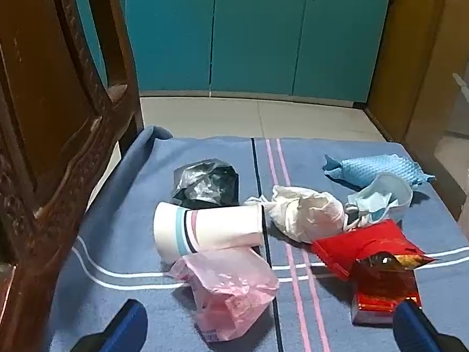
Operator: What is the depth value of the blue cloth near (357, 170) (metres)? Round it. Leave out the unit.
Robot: 0.37
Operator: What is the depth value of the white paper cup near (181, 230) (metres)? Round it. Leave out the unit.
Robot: 0.25
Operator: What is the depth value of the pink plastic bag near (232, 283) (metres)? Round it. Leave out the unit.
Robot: 0.20
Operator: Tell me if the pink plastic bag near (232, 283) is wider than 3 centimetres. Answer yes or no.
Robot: yes
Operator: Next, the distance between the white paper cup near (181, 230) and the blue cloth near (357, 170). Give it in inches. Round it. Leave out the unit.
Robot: 9
